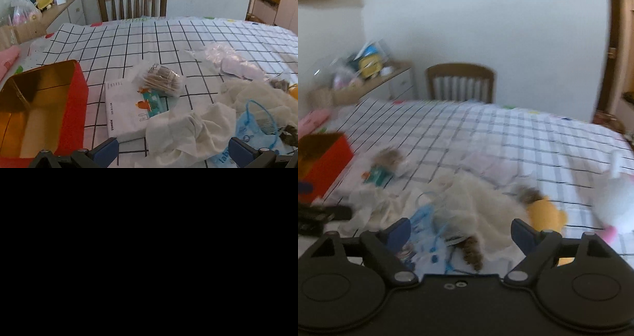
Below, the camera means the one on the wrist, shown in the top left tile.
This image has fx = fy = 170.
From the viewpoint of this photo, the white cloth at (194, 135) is 20.8 centimeters away.
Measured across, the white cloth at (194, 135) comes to 7.7 centimeters.
